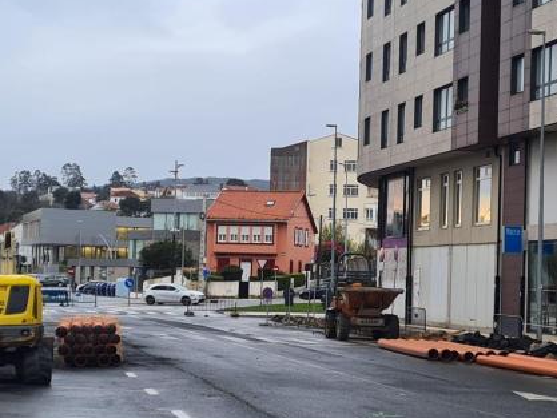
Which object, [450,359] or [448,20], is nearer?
[450,359]

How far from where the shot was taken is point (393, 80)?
51496mm

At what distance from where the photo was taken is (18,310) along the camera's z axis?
18.6 meters

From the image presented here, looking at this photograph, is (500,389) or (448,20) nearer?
(500,389)

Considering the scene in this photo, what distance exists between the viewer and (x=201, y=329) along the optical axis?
42.0 meters

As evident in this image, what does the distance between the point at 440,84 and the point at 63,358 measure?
26.5 metres

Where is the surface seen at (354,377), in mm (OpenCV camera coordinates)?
(1543, 3412, 21990)

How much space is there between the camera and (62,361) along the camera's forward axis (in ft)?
78.8

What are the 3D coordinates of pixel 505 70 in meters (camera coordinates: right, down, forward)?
(8.40, -5.14, 40.12)

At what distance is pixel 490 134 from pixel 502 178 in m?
1.77

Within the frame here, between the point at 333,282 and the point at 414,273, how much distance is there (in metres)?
8.20

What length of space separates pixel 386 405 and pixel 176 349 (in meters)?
13.2

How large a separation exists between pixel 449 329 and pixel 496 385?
24.1 meters

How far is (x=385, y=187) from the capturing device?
5509 centimetres

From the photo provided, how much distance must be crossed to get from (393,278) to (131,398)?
1482 inches

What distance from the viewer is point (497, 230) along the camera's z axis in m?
42.2

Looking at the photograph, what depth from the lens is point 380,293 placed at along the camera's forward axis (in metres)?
38.2

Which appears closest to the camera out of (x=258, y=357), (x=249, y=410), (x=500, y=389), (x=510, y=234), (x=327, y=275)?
(x=249, y=410)

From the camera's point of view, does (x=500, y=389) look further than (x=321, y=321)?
No

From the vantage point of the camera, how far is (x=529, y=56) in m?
38.1

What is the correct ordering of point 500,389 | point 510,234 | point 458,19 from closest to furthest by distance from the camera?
1. point 500,389
2. point 510,234
3. point 458,19

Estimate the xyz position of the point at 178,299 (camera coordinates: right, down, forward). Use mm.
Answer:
(-6973, 6322, 75342)

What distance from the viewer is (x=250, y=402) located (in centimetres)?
1647
